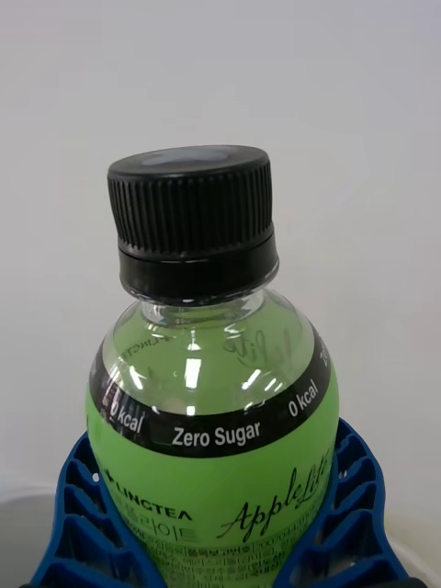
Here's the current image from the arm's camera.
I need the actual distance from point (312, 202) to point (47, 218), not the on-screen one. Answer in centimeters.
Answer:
19.5
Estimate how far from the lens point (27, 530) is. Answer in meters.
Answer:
0.306
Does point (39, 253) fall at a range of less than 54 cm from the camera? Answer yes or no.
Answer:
yes
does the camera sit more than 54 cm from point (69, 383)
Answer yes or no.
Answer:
no
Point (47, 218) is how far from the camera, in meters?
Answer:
0.270
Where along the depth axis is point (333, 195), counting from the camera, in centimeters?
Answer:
24.4
